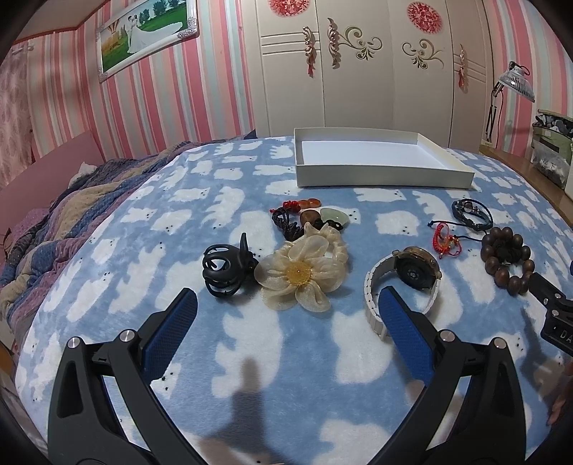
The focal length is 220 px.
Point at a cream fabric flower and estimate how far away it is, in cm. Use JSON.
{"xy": [297, 273], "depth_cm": 17.1}
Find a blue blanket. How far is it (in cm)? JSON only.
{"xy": [263, 385], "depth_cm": 11.9}
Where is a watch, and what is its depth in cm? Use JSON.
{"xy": [416, 267], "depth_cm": 15.7}
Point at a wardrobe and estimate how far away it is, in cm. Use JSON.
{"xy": [335, 63], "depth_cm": 90.4}
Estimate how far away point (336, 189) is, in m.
0.32
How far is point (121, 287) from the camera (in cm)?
18.5
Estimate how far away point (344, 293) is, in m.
0.18
